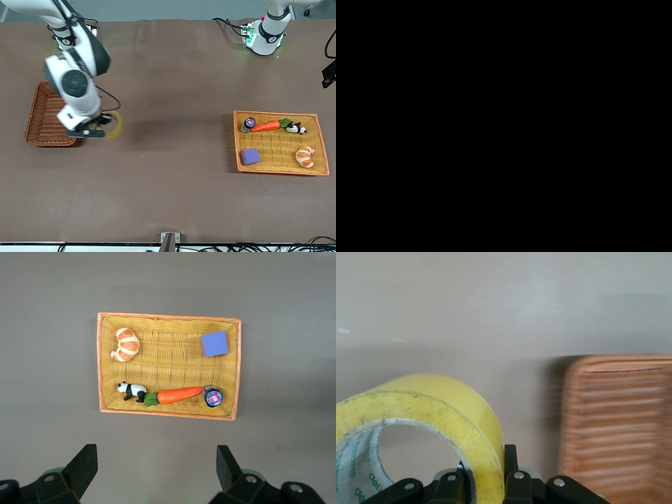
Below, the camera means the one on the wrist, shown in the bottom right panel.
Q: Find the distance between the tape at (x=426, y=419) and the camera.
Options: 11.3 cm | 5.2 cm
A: 11.3 cm
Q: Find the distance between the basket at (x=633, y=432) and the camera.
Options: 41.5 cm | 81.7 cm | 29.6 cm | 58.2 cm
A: 41.5 cm
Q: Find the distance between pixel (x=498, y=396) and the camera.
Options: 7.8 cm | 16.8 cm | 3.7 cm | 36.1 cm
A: 36.1 cm
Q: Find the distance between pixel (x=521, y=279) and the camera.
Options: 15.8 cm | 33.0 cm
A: 33.0 cm
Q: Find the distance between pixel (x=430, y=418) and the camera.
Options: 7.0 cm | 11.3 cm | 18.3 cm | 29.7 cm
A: 11.3 cm
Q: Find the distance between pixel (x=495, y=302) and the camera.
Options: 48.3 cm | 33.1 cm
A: 33.1 cm
